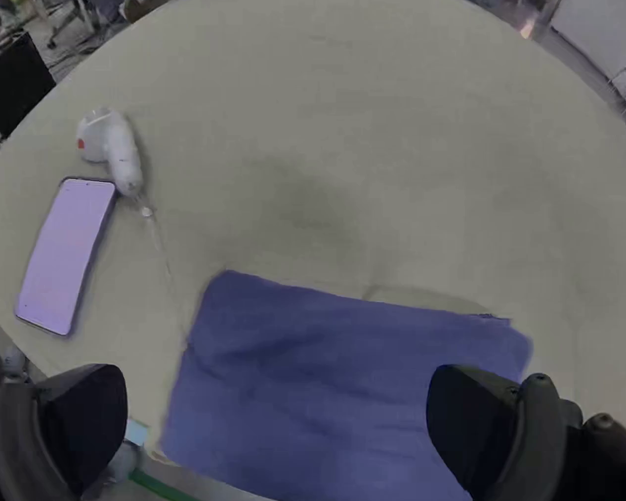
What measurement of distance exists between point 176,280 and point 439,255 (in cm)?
24.9

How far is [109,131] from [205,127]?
11.2 centimetres

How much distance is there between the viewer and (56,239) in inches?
8.02

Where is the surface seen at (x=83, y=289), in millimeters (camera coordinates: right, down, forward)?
(-207, 40, 198)

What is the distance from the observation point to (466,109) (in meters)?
0.370

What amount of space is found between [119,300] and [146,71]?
34.0 cm

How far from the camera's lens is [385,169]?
0.967 ft

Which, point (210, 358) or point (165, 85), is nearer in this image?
point (210, 358)

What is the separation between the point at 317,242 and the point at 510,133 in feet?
1.304

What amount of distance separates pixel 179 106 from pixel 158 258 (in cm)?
19.9

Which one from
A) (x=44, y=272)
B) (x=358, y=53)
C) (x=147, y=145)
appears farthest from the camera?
(x=358, y=53)

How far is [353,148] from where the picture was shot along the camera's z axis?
29.8 centimetres

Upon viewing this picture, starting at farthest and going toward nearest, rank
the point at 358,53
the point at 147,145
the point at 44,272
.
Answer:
the point at 358,53
the point at 147,145
the point at 44,272

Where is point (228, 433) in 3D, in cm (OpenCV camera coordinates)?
(-6.0, 14.4, 18.4)

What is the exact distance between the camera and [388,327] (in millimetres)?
234

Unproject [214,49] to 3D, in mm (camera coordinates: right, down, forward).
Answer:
(-143, -311, 342)

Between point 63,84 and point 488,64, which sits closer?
point 63,84

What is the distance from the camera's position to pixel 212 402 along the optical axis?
0.191 m

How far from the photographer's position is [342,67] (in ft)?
1.169

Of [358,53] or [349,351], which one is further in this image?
[358,53]

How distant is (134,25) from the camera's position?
36.8 cm

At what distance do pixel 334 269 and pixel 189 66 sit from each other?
1.143 feet

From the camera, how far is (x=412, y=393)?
21.7 cm
